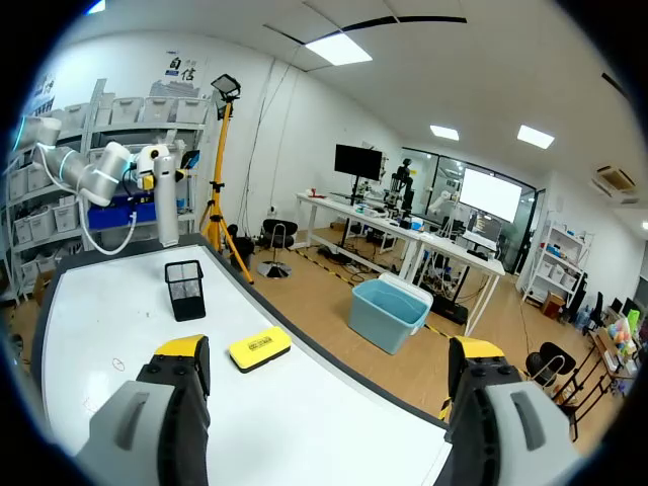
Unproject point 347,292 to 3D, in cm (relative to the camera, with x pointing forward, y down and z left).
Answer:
(211.1, 44.5, -18.6)

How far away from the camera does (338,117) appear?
3307mm

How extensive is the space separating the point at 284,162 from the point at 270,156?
249 mm

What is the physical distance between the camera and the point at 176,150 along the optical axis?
133.0cm

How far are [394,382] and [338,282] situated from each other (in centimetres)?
127.8

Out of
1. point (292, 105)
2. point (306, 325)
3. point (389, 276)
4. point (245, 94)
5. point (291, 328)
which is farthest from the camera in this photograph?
point (292, 105)

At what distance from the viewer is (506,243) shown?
4.11 meters

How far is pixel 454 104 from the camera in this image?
2377mm

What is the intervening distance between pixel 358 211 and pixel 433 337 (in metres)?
1.41

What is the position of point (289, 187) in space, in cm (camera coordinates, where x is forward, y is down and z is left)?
(311.1, -91.0, 60.9)

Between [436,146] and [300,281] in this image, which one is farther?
[436,146]

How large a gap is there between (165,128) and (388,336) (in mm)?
2334

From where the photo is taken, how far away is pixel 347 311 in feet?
5.91

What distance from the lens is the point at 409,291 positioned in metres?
1.68

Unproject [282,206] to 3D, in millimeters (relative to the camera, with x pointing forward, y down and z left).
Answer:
(3136, -632, 699)

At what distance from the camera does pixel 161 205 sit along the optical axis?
321mm

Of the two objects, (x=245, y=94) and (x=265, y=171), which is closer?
(x=245, y=94)

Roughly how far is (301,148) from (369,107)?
6.633 feet

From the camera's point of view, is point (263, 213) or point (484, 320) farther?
point (263, 213)

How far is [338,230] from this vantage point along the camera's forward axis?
4197 millimetres

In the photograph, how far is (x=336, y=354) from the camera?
1.31m

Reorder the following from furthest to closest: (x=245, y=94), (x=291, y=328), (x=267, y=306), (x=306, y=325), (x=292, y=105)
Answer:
(x=292, y=105) → (x=245, y=94) → (x=306, y=325) → (x=267, y=306) → (x=291, y=328)

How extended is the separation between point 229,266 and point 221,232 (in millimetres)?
1839
